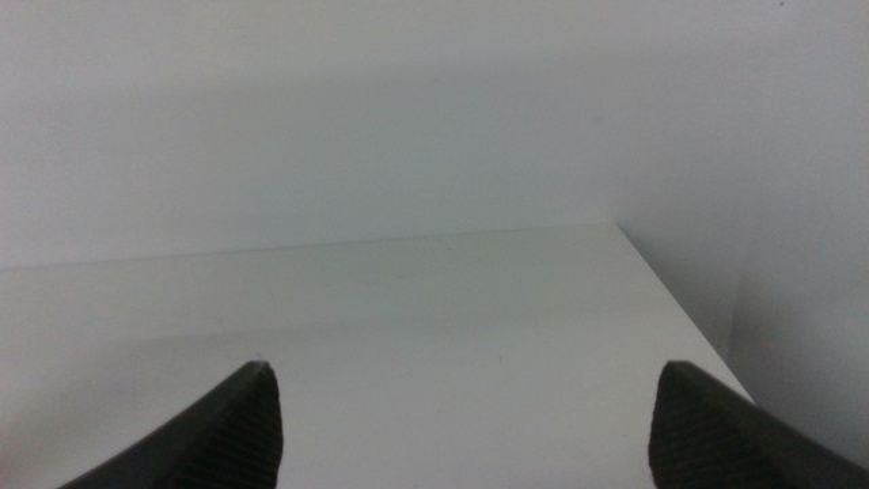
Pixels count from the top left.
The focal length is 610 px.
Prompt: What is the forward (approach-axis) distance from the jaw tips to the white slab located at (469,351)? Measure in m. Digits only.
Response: 0.310

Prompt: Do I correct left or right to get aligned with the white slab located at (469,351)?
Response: right

